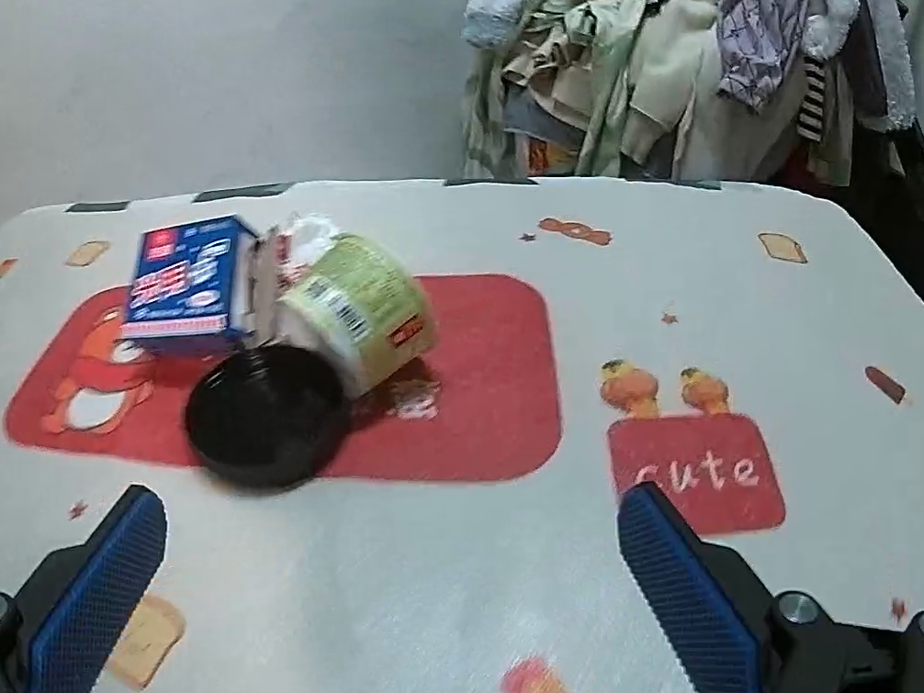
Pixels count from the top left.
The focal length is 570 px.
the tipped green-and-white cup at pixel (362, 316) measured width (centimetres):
7
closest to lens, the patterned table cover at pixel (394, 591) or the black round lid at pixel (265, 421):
patterned table cover
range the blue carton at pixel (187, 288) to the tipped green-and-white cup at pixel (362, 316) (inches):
5
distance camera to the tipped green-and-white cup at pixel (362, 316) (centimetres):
28
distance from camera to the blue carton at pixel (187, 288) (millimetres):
337
